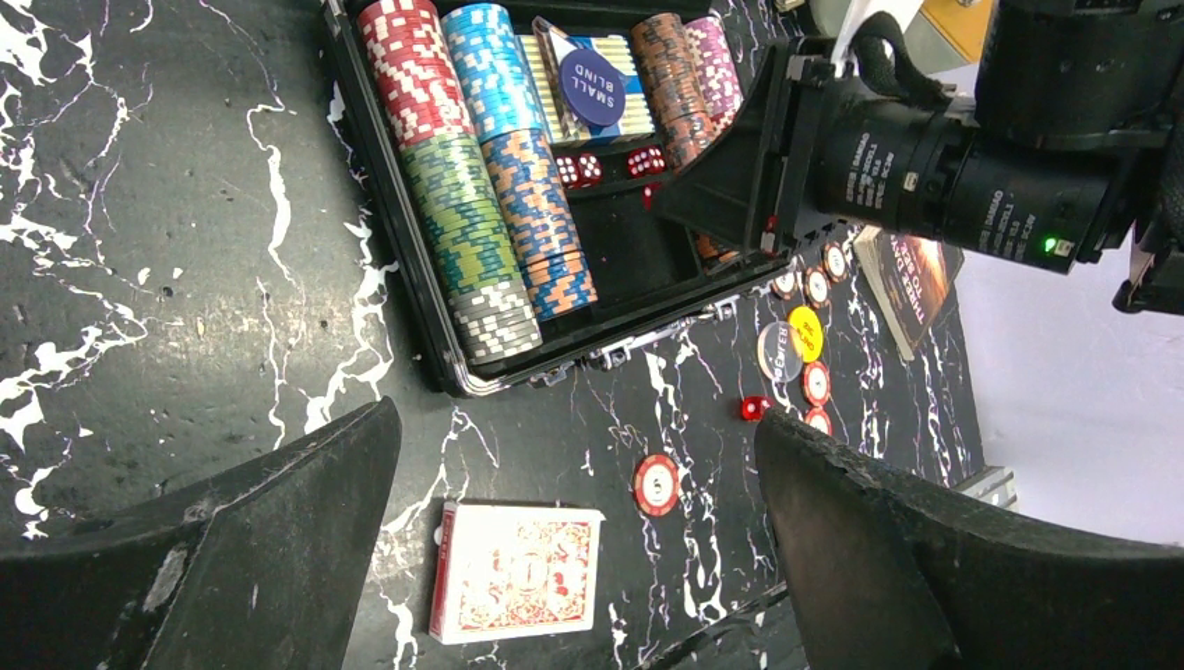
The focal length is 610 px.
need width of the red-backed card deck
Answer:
2.6 inches
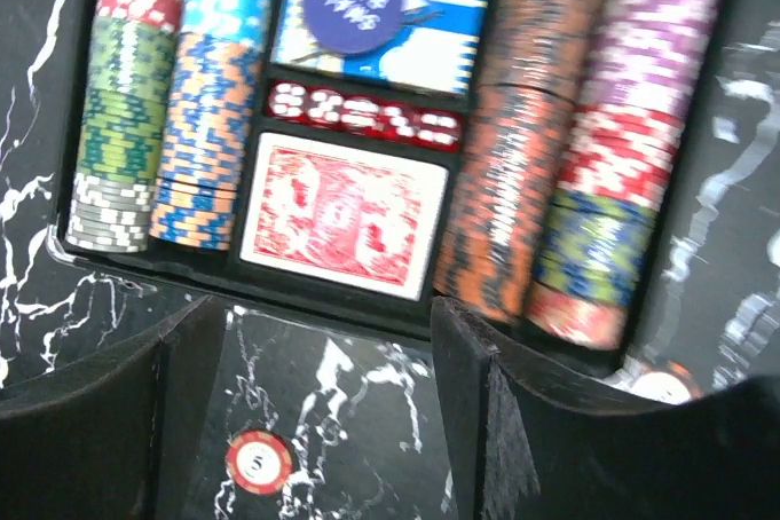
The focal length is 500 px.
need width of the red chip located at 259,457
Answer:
1.6 inches
